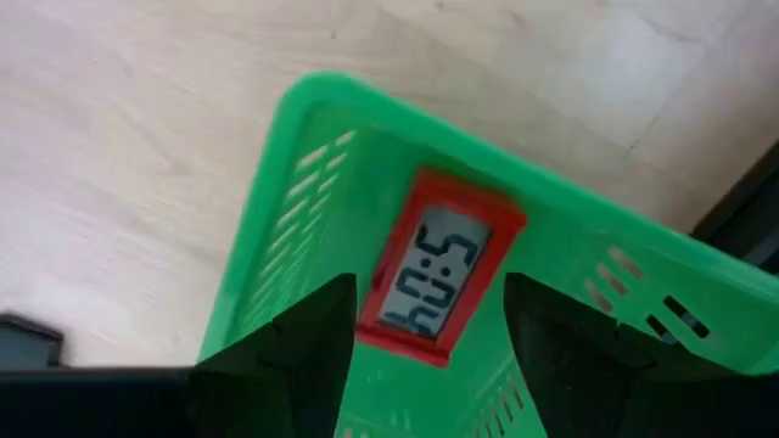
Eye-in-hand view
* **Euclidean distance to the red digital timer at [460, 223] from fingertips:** 2.2 cm
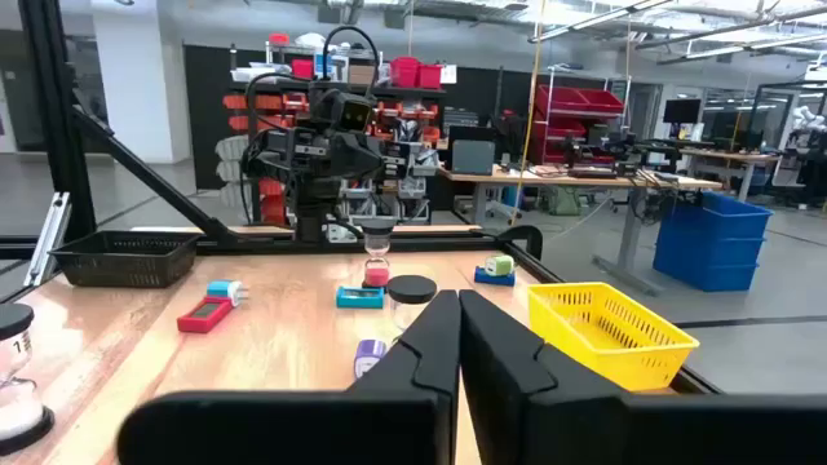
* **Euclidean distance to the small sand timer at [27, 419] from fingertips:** 38.9 cm
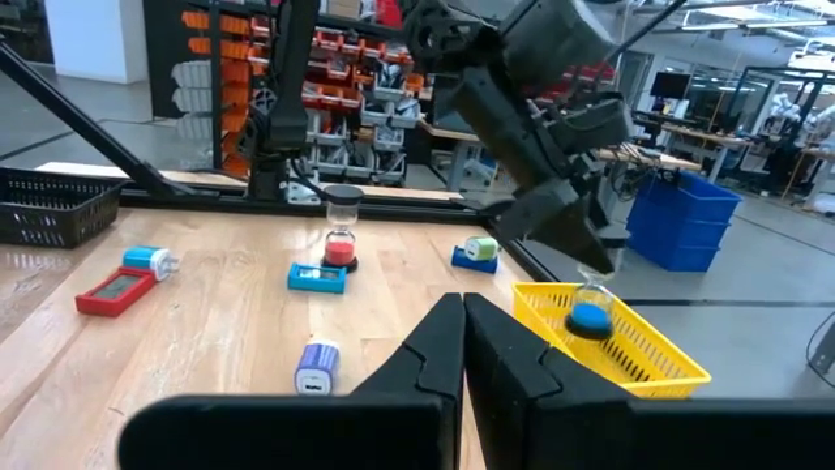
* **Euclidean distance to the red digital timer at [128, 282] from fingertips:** 42.1 cm
